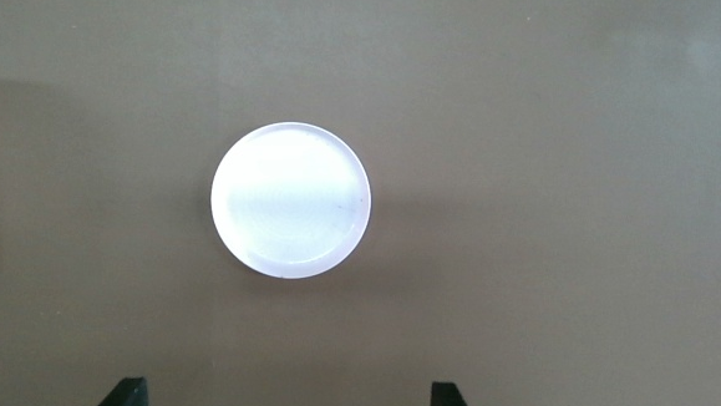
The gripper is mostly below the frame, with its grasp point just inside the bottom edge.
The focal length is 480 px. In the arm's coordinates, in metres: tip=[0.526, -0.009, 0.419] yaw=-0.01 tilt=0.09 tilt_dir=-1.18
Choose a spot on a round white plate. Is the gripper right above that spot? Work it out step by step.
Round white plate: at (290, 187)
Spot straight below the gripper: (300, 199)
Gap right in the image ≈ -0.011 m
Gap up in the image ≈ 0.015 m
Image right, in the arm's axes = (cos(yaw), sin(yaw)) = (cos(-0.01), sin(-0.01)) = (1.000, -0.010)
Image up, in the arm's axes = (-sin(yaw), cos(yaw)) = (0.010, 1.000)
Move = gap right × image right + gap up × image up = -0.011 × (1.000, -0.010) + 0.015 × (0.010, 1.000) = (-0.011, 0.015) m
Goal = tip + move = (0.526, -0.009) + (-0.011, 0.015) = (0.515, 0.006) m
Distance to move = √((-0.011)² + 0.015²) = 0.019 m
Lined up (within 0.02 m)? 0.019 < 0.02, so yes
